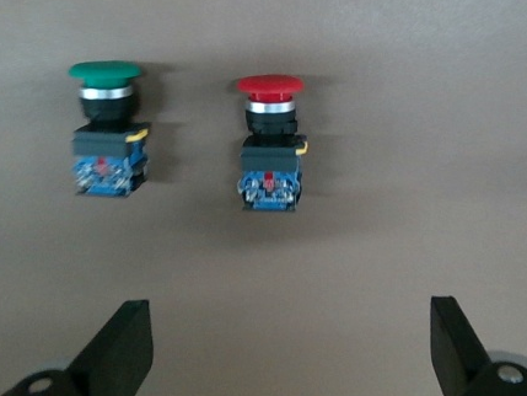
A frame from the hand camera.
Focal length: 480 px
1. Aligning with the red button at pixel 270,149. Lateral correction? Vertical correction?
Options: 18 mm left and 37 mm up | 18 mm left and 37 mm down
18 mm left and 37 mm up
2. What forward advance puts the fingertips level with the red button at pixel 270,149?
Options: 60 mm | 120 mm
120 mm
